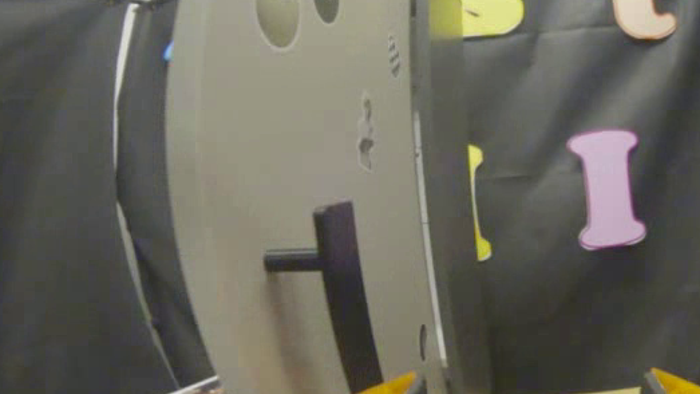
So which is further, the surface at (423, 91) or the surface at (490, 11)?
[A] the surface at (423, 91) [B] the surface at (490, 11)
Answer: [B]
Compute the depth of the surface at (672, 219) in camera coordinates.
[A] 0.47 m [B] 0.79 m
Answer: [B]
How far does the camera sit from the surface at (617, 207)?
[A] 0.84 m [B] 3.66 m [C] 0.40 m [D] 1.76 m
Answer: [A]
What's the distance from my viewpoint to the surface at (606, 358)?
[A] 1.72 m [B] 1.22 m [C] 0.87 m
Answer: [C]
